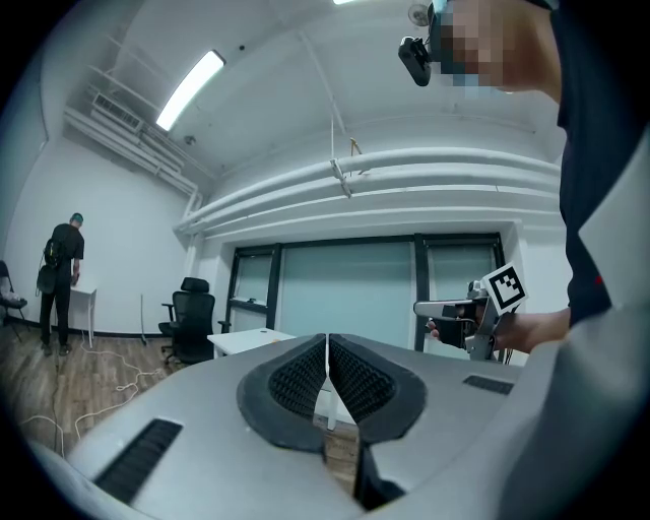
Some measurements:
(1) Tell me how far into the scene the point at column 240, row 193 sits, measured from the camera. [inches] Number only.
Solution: 53.1
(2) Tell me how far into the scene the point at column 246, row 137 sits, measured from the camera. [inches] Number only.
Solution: 74.3
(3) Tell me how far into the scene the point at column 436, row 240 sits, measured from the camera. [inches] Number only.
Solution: 52.4
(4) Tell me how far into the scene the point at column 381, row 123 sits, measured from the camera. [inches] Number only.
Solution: 60.8
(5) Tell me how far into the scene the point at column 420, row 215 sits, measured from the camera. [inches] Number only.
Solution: 47.7
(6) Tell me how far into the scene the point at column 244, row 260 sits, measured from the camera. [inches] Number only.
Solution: 94.1
